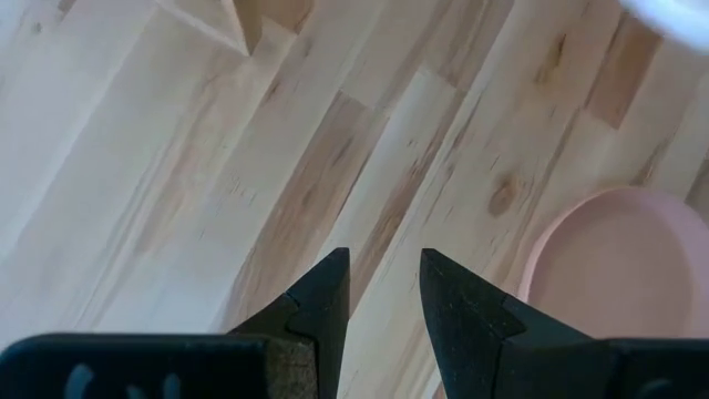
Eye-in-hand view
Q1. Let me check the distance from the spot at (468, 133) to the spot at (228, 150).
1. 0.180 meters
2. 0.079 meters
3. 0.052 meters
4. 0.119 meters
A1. 1

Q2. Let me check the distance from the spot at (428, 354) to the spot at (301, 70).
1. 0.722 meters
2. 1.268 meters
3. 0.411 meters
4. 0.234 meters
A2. 4

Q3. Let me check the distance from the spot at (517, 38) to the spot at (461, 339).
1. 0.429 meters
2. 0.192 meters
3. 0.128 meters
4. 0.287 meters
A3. 4

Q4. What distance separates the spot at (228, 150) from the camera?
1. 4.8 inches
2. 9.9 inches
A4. 2

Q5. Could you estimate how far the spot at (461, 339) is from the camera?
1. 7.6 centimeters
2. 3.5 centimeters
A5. 1

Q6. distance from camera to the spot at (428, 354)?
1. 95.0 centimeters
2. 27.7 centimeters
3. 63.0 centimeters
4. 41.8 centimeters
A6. 2

